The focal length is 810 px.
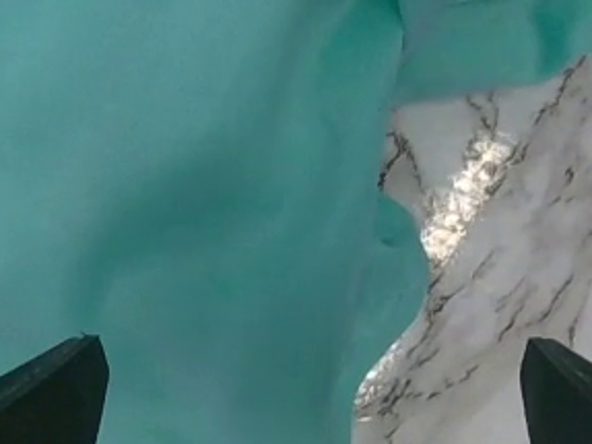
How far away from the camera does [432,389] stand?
0.814 ft

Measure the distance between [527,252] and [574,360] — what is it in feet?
0.38

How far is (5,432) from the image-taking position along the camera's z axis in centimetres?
10.9

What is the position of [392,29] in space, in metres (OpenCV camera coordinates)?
(0.022, -0.044, 0.186)

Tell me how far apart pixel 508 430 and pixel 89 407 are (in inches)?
6.09

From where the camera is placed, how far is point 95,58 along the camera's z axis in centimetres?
17.8

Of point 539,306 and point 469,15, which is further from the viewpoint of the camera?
point 539,306

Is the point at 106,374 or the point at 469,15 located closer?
the point at 106,374

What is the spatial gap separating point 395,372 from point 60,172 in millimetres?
119

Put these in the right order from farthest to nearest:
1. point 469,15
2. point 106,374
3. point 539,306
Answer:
point 539,306
point 469,15
point 106,374

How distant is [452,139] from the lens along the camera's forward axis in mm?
228

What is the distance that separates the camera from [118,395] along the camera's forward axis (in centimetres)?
20.7

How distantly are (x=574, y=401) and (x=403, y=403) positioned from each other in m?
0.14

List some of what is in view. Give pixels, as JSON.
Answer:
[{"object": "shirt", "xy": [112, 228]}]

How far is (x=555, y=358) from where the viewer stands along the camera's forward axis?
0.13m

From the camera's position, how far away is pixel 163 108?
0.583 ft

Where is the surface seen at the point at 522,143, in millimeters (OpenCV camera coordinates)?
(65, -22, 229)

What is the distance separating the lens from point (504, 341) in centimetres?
24.4
